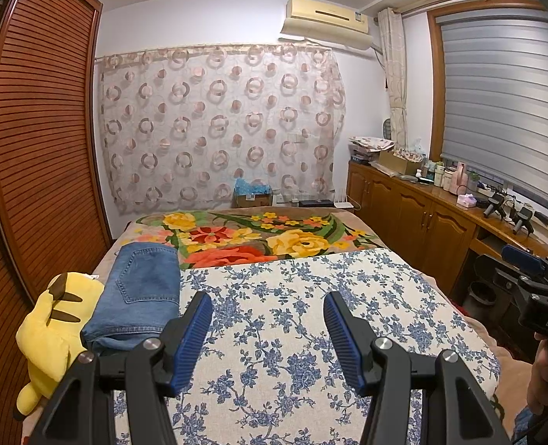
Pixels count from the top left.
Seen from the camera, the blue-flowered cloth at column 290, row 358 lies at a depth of 31.1 cm.
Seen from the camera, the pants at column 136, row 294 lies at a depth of 36.0 cm.
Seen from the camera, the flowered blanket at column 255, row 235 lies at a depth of 126.4 cm.
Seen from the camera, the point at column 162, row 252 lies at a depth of 46.0 cm.
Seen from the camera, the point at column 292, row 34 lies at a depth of 166.9 cm.
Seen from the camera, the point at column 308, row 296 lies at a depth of 44.4 cm.
